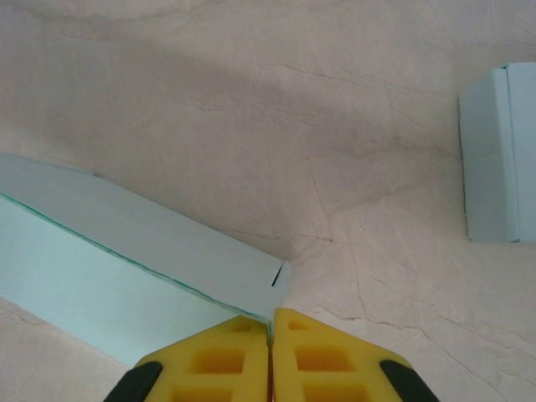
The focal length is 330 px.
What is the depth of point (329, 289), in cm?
22.2
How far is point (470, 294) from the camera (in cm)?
22.0
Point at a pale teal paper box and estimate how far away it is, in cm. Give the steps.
Pixel: (497, 105)
Edges: (497, 68), (497, 240)
Apparent span = 240 − 68 = 172 px
Physical span ≈ 9.9 cm
Depth = focal length × physical span / apparent span = 330 × 9.9 / 172 = 19.0 cm
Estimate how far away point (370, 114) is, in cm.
22.8
